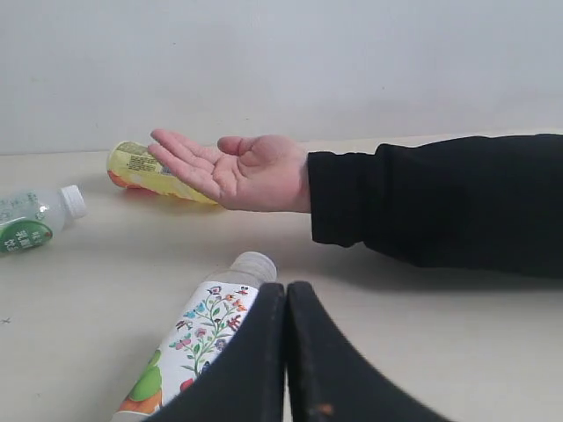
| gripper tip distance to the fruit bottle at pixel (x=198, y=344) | 17.6 cm |
